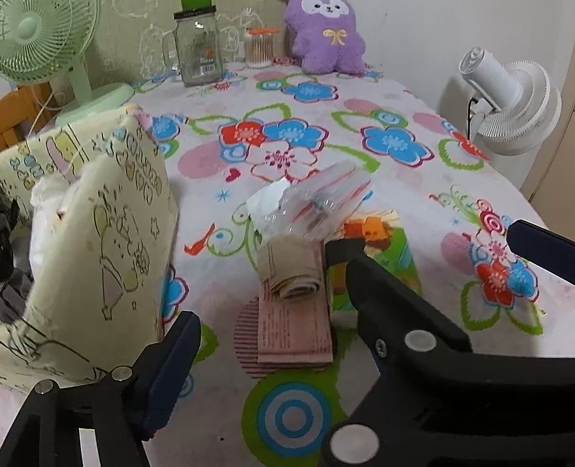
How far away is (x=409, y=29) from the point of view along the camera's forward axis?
53.2 cm

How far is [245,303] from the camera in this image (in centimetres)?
17.1

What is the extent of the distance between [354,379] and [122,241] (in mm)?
135

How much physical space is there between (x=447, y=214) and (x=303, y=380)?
6.99 inches

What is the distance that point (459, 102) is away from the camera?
0.704 meters

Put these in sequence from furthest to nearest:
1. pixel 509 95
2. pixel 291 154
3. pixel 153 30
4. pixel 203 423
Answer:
pixel 509 95 > pixel 153 30 > pixel 291 154 > pixel 203 423

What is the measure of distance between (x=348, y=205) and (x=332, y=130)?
169 mm

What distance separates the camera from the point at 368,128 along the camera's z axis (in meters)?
0.316

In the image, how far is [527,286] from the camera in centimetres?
16.8

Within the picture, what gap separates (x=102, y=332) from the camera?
89 millimetres

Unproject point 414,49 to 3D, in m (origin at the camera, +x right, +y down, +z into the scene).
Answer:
(0.322, -0.466, 0.573)

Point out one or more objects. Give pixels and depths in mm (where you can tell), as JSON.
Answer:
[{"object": "flowery table", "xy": [398, 109], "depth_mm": 362}, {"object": "clear bag", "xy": [318, 203]}, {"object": "yellow box", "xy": [111, 250], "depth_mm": 105}, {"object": "rolled cloth", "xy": [295, 269], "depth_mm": 155}]

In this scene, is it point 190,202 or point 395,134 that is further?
point 395,134

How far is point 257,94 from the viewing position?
39.1 cm

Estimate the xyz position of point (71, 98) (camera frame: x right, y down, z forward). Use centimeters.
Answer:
(-50.0, -32.0, 48.3)

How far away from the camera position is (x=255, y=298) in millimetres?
173

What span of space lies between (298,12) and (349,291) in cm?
53.2

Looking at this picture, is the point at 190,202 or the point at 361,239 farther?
the point at 190,202
